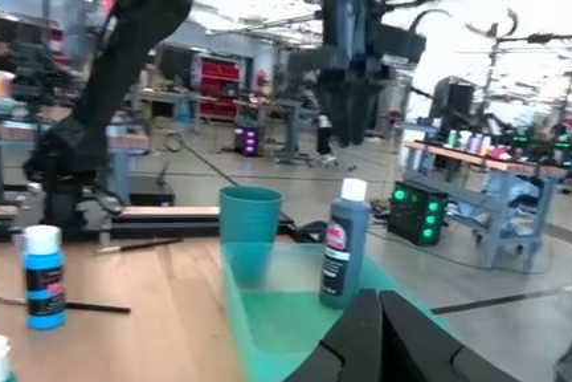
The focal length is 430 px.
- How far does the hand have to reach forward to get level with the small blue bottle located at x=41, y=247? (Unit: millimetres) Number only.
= 277
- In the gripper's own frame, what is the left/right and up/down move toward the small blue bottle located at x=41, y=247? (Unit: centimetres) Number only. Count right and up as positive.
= -29.4, -9.7
